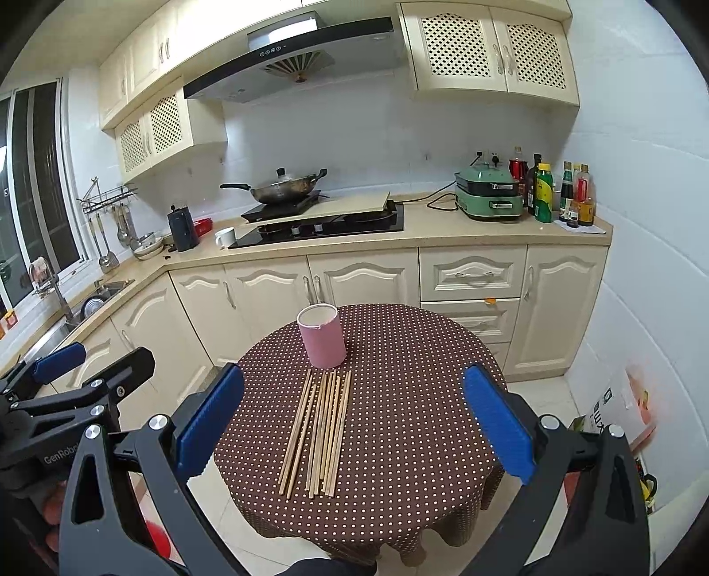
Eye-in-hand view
If I tell someone to run a cable straight from the camera to one object, which needs less cable, the pink cup or the white mug?
=> The pink cup
Would it be accurate to say the pink cup is farther from the camera than the white mug?
=> No
